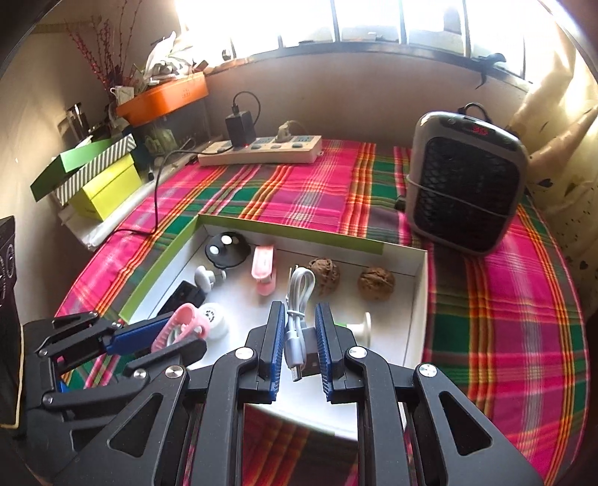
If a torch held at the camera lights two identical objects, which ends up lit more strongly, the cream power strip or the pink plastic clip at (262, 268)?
The pink plastic clip.
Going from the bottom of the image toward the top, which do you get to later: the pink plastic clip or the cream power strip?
The cream power strip.
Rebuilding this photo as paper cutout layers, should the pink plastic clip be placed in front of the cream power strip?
Yes.
